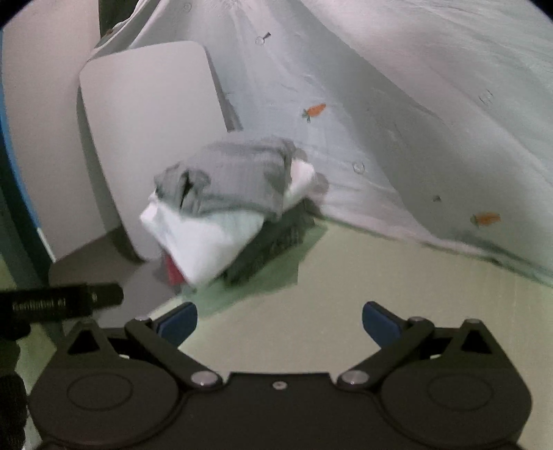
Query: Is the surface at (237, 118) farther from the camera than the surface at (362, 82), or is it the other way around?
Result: The surface at (237, 118)
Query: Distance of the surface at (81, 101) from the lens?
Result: Roughly 44.0 cm
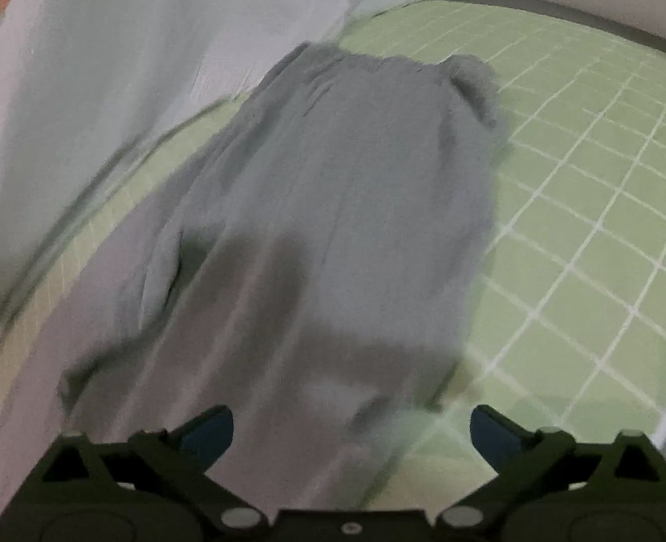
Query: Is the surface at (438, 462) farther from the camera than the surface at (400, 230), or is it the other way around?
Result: The surface at (400, 230)
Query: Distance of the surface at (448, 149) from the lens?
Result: Roughly 27.0 cm
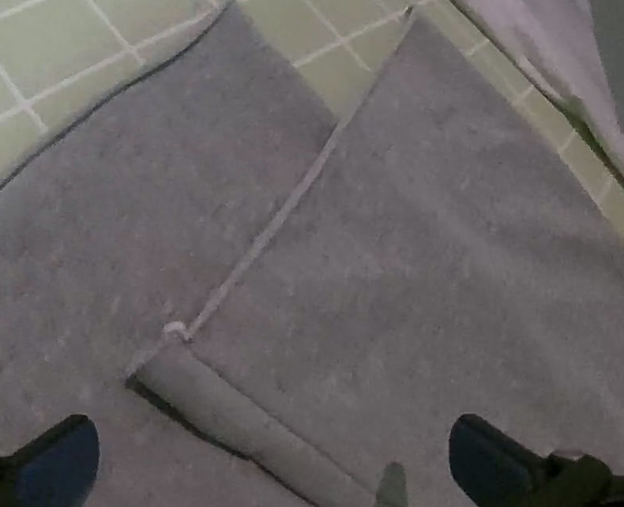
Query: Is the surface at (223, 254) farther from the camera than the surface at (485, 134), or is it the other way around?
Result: The surface at (485, 134)
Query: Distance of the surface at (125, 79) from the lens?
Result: Roughly 15.6 cm
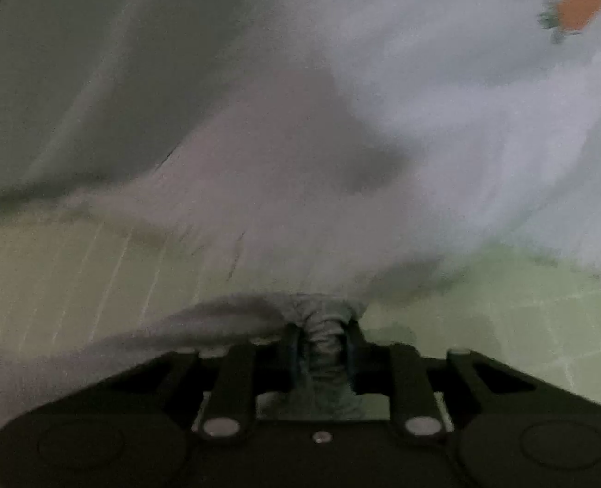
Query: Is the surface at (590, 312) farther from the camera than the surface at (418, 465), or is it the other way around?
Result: The surface at (590, 312)
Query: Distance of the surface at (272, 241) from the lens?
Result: Roughly 24.3 cm
